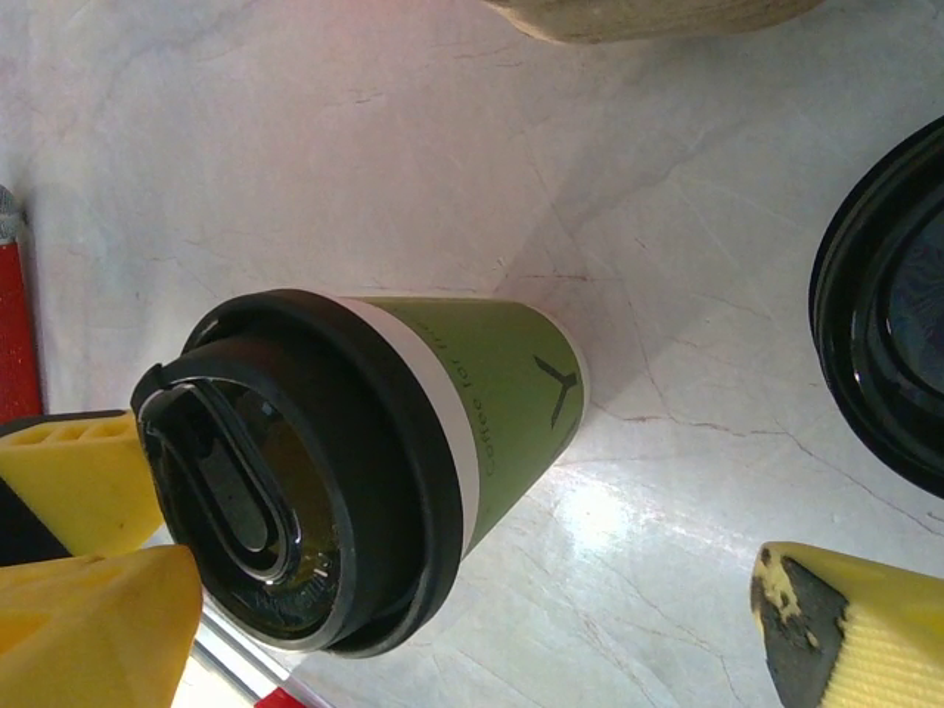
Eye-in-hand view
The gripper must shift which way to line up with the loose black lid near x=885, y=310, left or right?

right

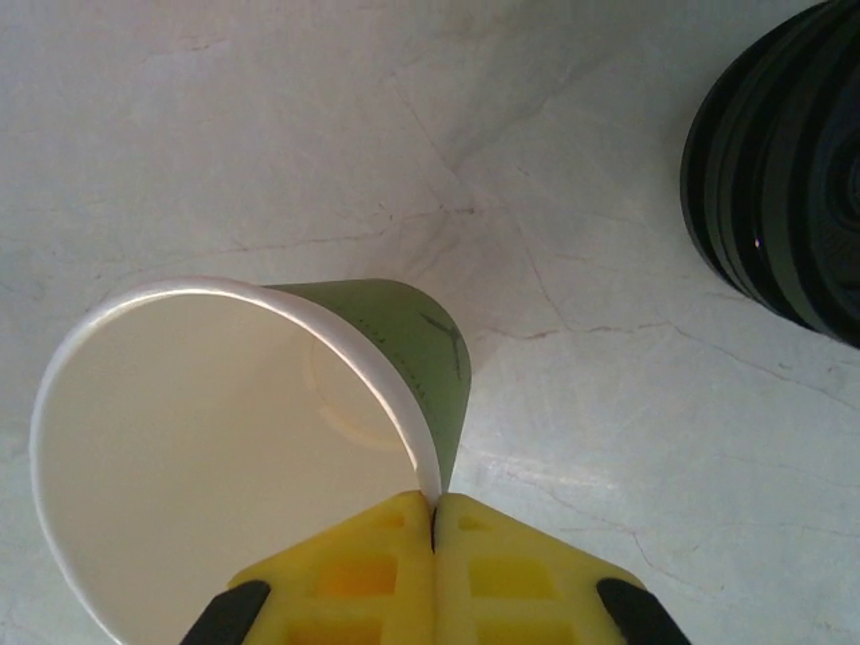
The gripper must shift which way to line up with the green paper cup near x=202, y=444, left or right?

left

